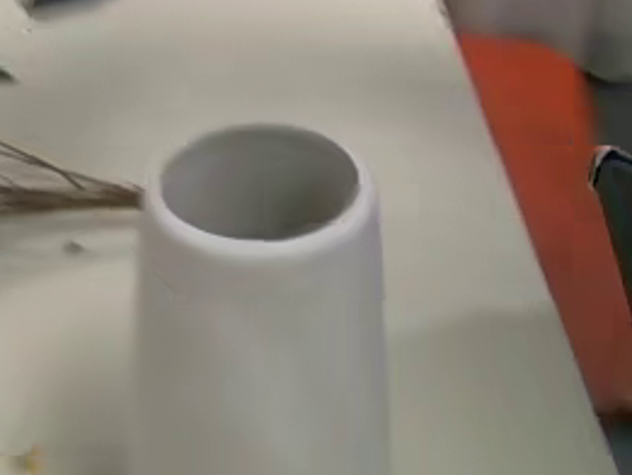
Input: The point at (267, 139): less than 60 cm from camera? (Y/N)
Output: Y
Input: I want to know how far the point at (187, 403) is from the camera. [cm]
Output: 23.9 cm
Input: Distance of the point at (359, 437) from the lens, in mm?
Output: 263 mm
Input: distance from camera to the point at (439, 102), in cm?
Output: 50.9 cm
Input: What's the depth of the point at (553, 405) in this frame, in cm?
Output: 35.1 cm
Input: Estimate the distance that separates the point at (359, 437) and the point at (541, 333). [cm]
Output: 13.6 cm
